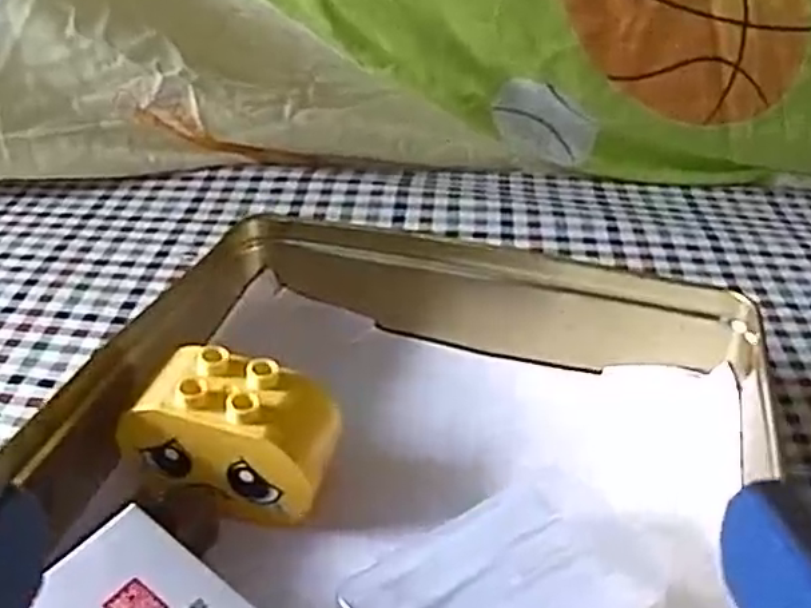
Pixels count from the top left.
Input: To group a napkin with the gold tin box at [752, 412], which side of the photo, right or left, should it be placed on?
Output: right
Input: Which way should the yellow toy brick at [227, 434] slide to reach the farther side edge of the photo, right or left?
Output: right
